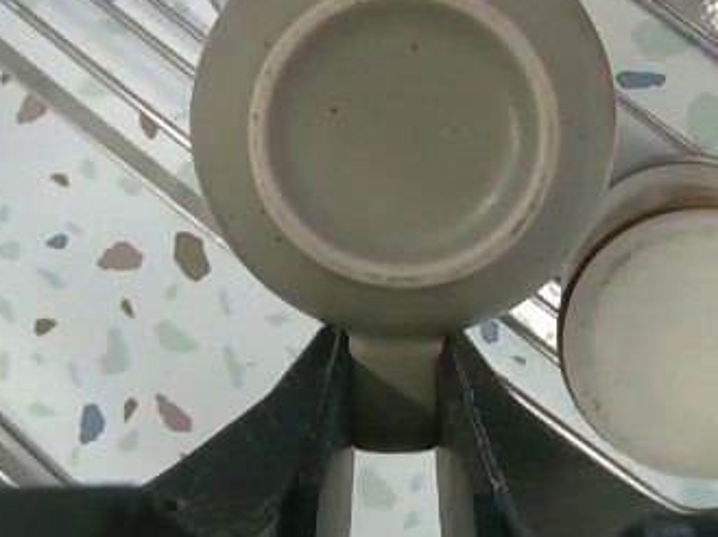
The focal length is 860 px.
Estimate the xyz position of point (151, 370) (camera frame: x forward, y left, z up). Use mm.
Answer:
(381, 90, -44)

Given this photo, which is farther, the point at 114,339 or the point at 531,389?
the point at 114,339

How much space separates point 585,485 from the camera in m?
0.079

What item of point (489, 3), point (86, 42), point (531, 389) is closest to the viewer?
point (489, 3)

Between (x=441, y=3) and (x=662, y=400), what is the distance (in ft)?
0.421

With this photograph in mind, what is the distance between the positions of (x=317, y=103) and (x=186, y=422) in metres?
0.294

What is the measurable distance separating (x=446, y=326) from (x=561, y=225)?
0.071 feet

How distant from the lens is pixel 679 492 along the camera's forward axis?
31.7 centimetres

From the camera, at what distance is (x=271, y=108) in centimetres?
10.8

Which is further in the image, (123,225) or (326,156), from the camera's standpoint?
(123,225)

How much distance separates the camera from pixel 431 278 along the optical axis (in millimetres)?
112

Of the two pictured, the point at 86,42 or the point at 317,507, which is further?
the point at 86,42

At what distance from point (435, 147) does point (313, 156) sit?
1.6 cm

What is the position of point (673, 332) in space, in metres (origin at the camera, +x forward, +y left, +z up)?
(0.193, -0.072, -0.015)

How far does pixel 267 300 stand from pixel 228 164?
0.796 ft

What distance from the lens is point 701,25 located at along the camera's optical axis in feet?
0.913

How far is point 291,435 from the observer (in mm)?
95

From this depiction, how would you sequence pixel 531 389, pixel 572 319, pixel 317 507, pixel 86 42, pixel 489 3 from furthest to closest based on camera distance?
pixel 86 42 → pixel 531 389 → pixel 572 319 → pixel 489 3 → pixel 317 507

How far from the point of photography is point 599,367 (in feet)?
0.658

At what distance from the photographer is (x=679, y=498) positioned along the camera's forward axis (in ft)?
1.040

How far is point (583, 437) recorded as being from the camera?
12.79 inches

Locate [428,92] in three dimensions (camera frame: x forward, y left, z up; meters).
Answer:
(0.108, -0.009, 0.022)

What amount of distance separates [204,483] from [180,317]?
0.967 ft
